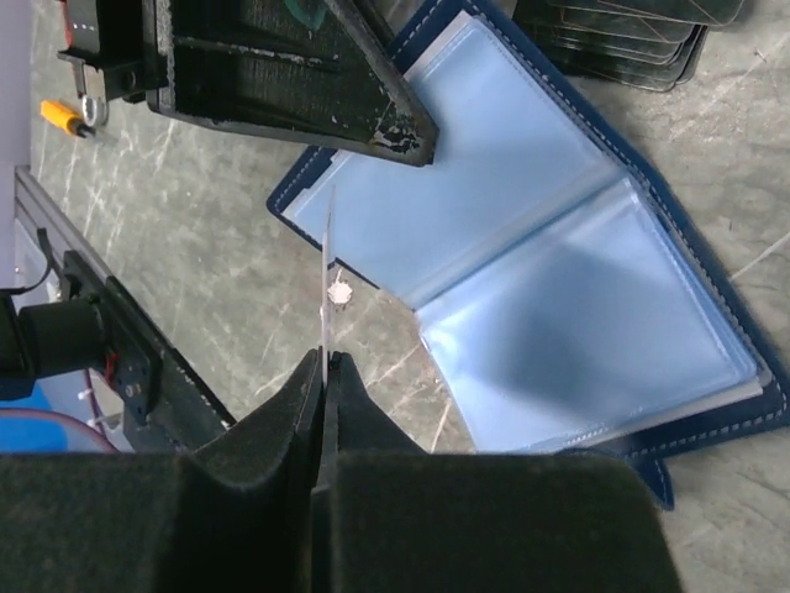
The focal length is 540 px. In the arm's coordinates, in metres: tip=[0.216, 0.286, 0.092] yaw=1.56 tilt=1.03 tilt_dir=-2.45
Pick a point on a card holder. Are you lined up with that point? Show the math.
Card holder: at (604, 355)
Where the gripper would land if lowered vertically: (471, 326)
Offset right in the picture ≈ 0.046 m
Offset up in the picture ≈ -0.003 m
Picture right, in the arm's axes = (cos(yaw), sin(yaw)) = (cos(1.56), sin(1.56)) = (0.011, 1.000)
Picture up, in the arm's axes = (-sin(yaw), cos(yaw)) = (-1.000, 0.011)
Move = offset right × picture right + offset up × picture up = 0.046 × (0.011, 1.000) + (-0.003) × (-1.000, 0.011) = (0.004, 0.046) m
New position = tip + move = (0.216, 0.286) + (0.004, 0.046) = (0.220, 0.332) m
Distance to move = √(0.004² + 0.046²) = 0.046 m
Lined up (within 0.02 m)? 0.046 ≥ 0.02, so no
